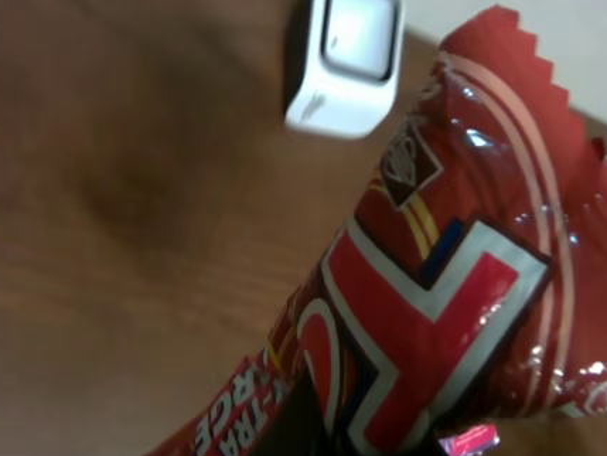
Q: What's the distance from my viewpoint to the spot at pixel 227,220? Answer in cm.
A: 36.8 centimetres.
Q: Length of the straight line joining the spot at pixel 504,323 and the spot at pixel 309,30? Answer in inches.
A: 13.4 inches.
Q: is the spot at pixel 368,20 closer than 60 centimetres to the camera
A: Yes.
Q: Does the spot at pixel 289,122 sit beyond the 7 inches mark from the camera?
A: Yes.
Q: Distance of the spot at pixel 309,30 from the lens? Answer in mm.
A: 360 millimetres.
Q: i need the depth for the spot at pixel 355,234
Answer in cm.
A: 8.2 centimetres.
